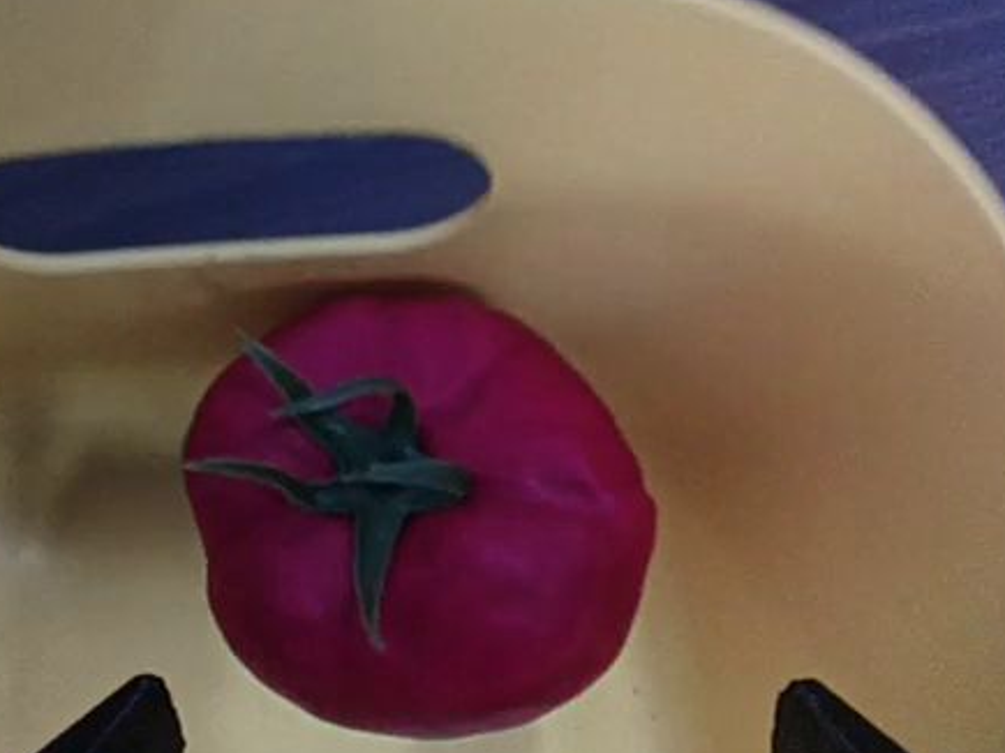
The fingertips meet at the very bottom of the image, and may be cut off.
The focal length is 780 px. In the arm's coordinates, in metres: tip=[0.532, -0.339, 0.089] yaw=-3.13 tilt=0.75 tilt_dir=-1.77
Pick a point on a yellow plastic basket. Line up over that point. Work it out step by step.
Yellow plastic basket: at (911, 352)
Spot straight below the gripper: (458, 714)
Gap right in the picture ≈ 0.058 m
Gap up in the picture ≈ 0.049 m
Picture right, in the arm's axes = (cos(yaw), sin(yaw)) = (cos(-3.13), sin(-3.13)) = (-1.000, -0.012)
Picture up, in the arm's axes = (-sin(yaw), cos(yaw)) = (0.012, -1.000)
Move = gap right · picture right + gap up · picture up = 0.058 · (-1.000, -0.012) + 0.049 · (0.012, -1.000) = (-0.057, -0.050) m
Target = tip + move = (0.532, -0.339) + (-0.057, -0.050) = (0.475, -0.389) m
Distance to move = √((-0.057)² + (-0.050)²) = 0.076 m
Lined up before moving (within 0.02 m)? 0.076 ≥ 0.02, so no
